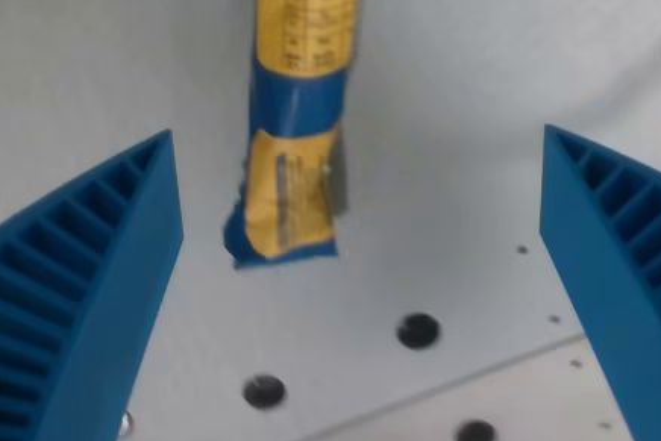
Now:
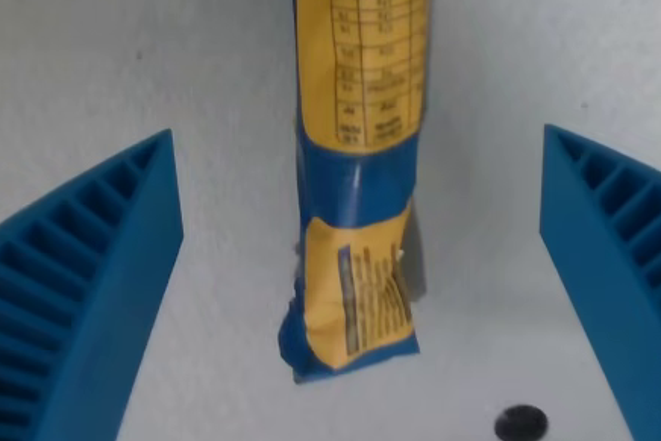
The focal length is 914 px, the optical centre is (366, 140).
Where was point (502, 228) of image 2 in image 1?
[413, 159]
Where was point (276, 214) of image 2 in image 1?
[229, 132]
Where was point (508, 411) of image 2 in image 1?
[408, 319]
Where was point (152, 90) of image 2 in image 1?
[136, 18]
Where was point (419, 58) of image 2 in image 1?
[351, 5]
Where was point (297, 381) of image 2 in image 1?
[236, 267]
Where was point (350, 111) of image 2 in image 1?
[294, 42]
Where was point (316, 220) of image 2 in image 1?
[260, 131]
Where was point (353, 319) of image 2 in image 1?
[285, 215]
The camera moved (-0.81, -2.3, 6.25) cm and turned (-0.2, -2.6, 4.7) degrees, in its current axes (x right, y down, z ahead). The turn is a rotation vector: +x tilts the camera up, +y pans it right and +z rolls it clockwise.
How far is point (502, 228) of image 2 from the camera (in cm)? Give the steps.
Match in image 1: (413, 159)
Lens distortion: small
Without the rotation = (413, 159) rotated by (0.2, 2.6, -4.7) degrees = (456, 150)
Disparity in y = 150 - 228 = -78 px
Pixels from centre = 150 - 140 = 10 px
Depth = (focal length * move down - pixels from centre * move ahead) / disparity = (914 * (-2.3) - 10 * 6.25) / (-78) = (-2102.2 - 62.5) / (-78) = -2164.7 / (-78) = 27.8 cm
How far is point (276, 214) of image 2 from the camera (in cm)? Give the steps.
Match in image 1: (229, 132)
Lens distortion: small
Without the rotation = (229, 132) rotated by (0.2, 2.6, -4.7) degrees = (271, 138)
Disparity in y = 138 - 214 = -76 px
Pixels from centre = 138 - 140 = -2 px
Depth = (focal length * move down - pixels from centre * move ahead) / disparity = (914 * (-2.3) - (-2) * 6.25) / (-76) = (-2102.2 - (-12.5)) / (-76) = -2089.7 / (-76) = 27.5 cm
